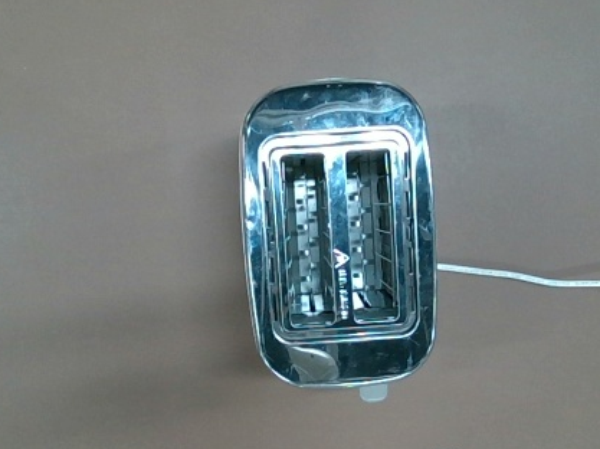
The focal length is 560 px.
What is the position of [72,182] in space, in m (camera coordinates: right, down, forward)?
(-0.251, -0.046, 0.622)

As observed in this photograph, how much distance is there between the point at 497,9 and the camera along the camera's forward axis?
2.033 feet

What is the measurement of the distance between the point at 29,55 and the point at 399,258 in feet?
1.516

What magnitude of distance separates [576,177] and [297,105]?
0.363 m

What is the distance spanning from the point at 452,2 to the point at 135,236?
43.3cm

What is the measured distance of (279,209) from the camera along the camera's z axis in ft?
1.470

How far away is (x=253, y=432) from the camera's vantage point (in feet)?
2.070

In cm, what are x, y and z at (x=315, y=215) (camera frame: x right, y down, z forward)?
(1.3, -0.7, 46.3)

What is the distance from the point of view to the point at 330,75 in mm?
621

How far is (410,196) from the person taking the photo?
1.470 feet

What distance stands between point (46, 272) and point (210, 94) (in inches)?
10.66

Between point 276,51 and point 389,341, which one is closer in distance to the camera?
point 389,341

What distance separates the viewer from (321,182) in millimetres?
454

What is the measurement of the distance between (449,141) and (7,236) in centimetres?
50.3

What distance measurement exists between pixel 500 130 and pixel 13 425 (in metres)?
0.647

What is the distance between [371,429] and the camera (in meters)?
0.631

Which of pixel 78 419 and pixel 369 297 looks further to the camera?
pixel 78 419

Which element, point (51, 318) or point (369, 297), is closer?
point (369, 297)

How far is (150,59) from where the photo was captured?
620mm

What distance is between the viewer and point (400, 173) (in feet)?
1.469

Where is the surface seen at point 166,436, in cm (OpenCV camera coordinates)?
(-15.5, 24.6, 63.1)
